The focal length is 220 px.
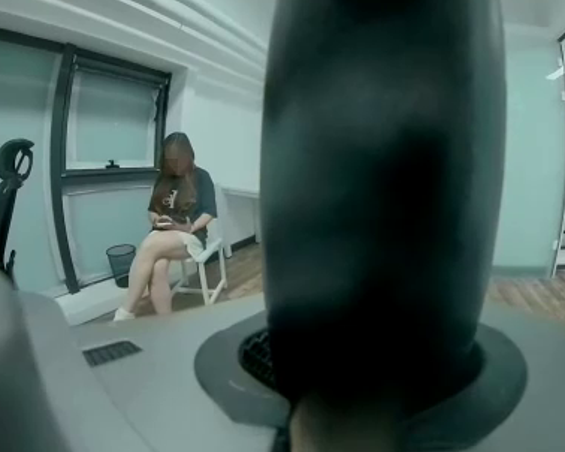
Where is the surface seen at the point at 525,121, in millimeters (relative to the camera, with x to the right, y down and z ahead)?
(2046, -809, 1051)

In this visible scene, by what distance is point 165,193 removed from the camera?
1.596 meters

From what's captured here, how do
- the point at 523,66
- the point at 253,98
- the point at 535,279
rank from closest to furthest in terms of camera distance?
the point at 523,66 < the point at 535,279 < the point at 253,98

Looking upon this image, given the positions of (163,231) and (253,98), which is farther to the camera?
(253,98)

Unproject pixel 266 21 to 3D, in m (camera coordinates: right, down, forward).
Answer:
(-0.379, -2.397, 2.124)

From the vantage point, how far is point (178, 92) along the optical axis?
1852 millimetres

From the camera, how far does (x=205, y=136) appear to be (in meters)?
2.136

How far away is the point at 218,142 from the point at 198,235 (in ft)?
3.713

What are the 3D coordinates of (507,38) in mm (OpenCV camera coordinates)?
(1947, -1662, 885)

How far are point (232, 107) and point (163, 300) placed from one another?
6.337ft

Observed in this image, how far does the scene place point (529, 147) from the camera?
3.582ft

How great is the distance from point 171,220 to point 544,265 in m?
3.131

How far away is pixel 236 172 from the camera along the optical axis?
2.572 m

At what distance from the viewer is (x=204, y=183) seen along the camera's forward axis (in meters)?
1.655

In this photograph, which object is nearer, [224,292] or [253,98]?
[224,292]

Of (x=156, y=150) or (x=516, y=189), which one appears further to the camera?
(x=156, y=150)

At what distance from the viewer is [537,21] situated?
0.620 m

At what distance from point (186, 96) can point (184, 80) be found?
0.154 metres

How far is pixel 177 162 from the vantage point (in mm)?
1502

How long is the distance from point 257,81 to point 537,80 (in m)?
3.064

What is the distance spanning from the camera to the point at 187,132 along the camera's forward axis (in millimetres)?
1951

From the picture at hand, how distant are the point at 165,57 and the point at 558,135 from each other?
11.654ft

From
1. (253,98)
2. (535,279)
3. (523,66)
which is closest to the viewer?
(523,66)
